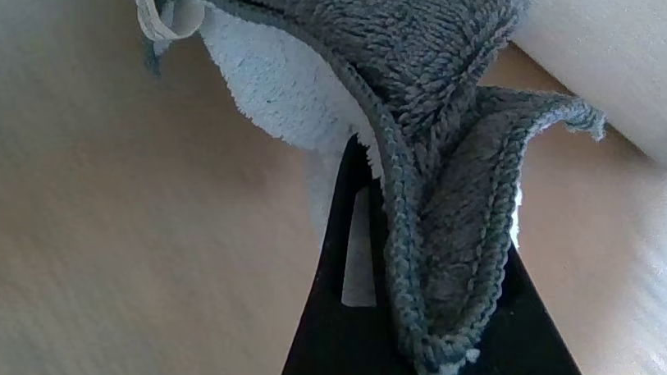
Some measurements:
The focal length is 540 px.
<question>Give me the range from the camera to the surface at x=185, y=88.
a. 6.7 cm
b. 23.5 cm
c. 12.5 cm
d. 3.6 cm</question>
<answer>b</answer>
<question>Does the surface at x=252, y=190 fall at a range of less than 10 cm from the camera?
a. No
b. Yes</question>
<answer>a</answer>
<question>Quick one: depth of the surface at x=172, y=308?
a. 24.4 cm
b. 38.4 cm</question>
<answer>a</answer>
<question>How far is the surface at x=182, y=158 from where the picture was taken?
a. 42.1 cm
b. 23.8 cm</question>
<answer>b</answer>
